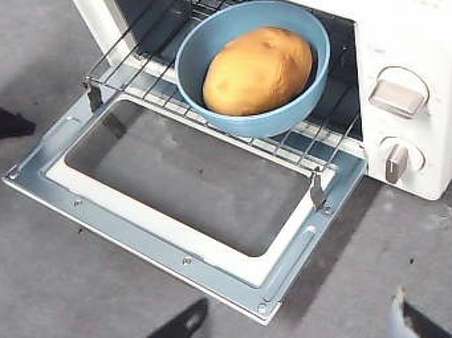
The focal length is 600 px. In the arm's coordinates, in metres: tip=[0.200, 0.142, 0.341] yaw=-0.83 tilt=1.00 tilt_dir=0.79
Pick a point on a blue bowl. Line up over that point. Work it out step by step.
Blue bowl: at (263, 121)
Going straight down, the gripper lands: below the image
Offset right in the image ~ -0.043 m
Offset up in the image ~ 0.241 m
Image right, in the arm's axes = (cos(yaw), sin(yaw)) = (cos(-0.83), sin(-0.83)) = (0.675, -0.738)
Image up, in the arm's axes = (-sin(yaw), cos(yaw)) = (0.738, 0.675)
Move = offset right * image right + offset up * image up = -0.043 * (0.675, -0.738) + 0.241 * (0.738, 0.675) = (0.149, 0.194) m
Target = tip + move = (0.200, 0.142) + (0.149, 0.194) = (0.349, 0.336) m
Length of the move = sqrt(0.149**2 + 0.194**2) = 0.245 m
Lined up before moving (within 0.02 m)? 0.245 >= 0.02, so no
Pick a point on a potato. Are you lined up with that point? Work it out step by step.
Potato: at (257, 69)
Going straight down, the gripper lands: below the image
Offset right in the image ~ -0.046 m
Offset up in the image ~ 0.278 m
Image right, in the arm's axes = (cos(yaw), sin(yaw)) = (cos(-0.83), sin(-0.83)) = (0.675, -0.738)
Image up, in the arm's axes = (-sin(yaw), cos(yaw)) = (0.738, 0.675)
Move = offset right * image right + offset up * image up = -0.046 * (0.675, -0.738) + 0.278 * (0.738, 0.675) = (0.174, 0.222) m
Target = tip + move = (0.200, 0.142) + (0.174, 0.222) = (0.374, 0.364) m
Length of the move = sqrt(0.174**2 + 0.222**2) = 0.282 m
Lined up (within 0.02 m)? 0.282 >= 0.02, so no
